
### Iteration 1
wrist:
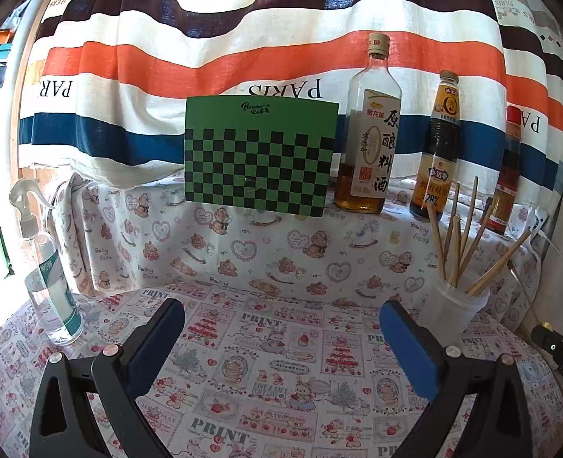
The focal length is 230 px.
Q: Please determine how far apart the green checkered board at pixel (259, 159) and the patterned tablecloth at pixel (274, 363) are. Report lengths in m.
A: 0.230 m
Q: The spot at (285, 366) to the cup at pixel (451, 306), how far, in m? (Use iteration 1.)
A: 0.217 m

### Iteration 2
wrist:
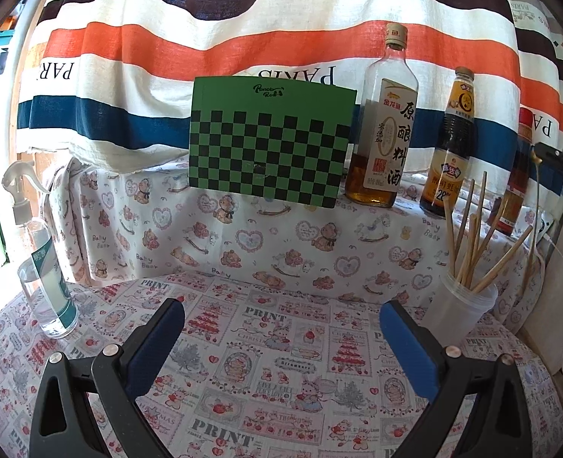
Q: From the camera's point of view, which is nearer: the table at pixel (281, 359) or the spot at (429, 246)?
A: The table at pixel (281, 359)
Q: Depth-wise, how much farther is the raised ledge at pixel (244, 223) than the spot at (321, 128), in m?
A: 0.075 m
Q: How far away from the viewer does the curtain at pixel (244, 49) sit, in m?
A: 0.243 m
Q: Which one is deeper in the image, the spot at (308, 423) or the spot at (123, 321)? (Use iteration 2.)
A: The spot at (123, 321)
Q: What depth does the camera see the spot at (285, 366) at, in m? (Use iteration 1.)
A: 0.229 m

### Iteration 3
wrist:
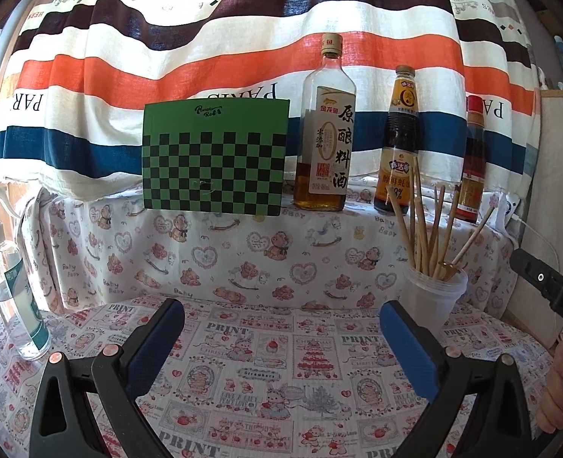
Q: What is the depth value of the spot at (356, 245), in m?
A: 0.302 m
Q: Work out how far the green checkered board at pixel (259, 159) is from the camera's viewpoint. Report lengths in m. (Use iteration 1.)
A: 0.248 m
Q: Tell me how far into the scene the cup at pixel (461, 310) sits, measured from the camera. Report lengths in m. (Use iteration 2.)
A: 0.209 m
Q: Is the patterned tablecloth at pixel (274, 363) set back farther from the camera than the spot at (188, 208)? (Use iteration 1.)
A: No
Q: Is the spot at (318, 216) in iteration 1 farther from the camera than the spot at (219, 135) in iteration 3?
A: Yes
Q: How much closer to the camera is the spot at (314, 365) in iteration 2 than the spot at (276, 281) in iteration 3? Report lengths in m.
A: 0.087 m
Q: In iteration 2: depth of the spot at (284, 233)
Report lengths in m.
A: 0.291 m
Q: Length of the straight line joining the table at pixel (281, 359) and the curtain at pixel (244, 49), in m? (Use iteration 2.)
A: 0.389 m
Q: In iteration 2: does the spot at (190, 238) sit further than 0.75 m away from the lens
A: No
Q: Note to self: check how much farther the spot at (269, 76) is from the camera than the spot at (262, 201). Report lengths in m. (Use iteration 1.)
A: 0.045 m
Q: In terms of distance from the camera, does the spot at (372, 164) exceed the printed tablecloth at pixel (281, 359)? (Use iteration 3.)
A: Yes
